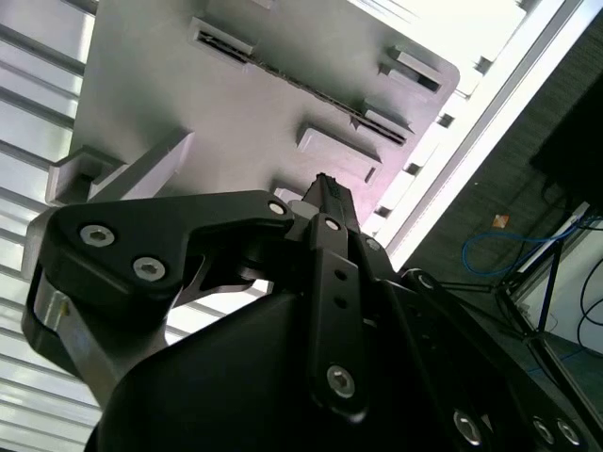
1. How far away from the viewer does the spot at pixel <240, 60> sit? Give it in cm. Roughly is fine.
roughly 21 centimetres
2. depth from camera for the spot at pixel <287, 63>
Give it in cm. Roughly is fine.
roughly 23 centimetres
3. Which is further into the scene, the spot at pixel <199, 367> or the spot at pixel <303, 58>?
the spot at pixel <303, 58>
4. Determine the distance from the spot at pixel <287, 63> to the spot at pixel <303, 58>. Give it in cm. Roughly is fine.
roughly 1 centimetre
5. Estimate the true distance between the spot at pixel <199, 367> and the spot at pixel <480, 137>. Give it in cm. Roughly is fine.
roughly 26 centimetres
6. the depth at the spot at pixel <538, 42>? Give it in cm. Roughly is fine.
roughly 23 centimetres
